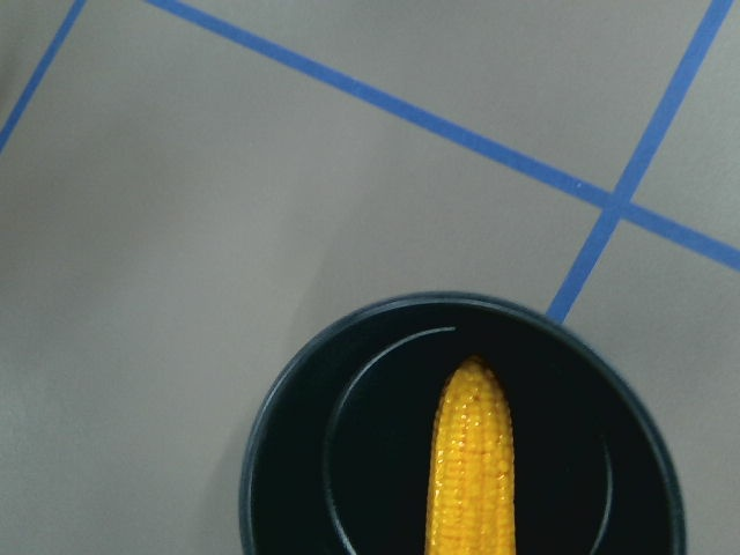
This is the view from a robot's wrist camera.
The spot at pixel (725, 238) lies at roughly 27 cm from the camera.
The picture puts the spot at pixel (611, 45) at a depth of 30 cm.
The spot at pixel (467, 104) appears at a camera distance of 32 cm.
